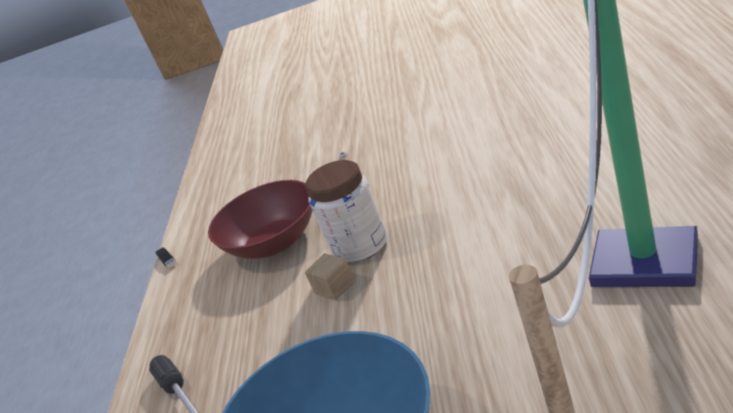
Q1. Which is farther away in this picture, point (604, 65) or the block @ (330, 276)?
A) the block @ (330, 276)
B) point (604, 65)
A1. A)

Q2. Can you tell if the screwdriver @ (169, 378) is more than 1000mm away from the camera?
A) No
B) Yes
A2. A)

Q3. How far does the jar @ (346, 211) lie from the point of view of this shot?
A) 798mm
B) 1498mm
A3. A)

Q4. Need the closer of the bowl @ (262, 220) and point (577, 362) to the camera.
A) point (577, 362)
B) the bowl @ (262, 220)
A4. A)

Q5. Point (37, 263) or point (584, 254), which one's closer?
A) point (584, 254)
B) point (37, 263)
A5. A)

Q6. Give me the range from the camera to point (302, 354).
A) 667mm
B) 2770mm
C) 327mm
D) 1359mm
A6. A)

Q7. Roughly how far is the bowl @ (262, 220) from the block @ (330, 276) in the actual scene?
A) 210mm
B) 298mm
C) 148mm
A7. A)

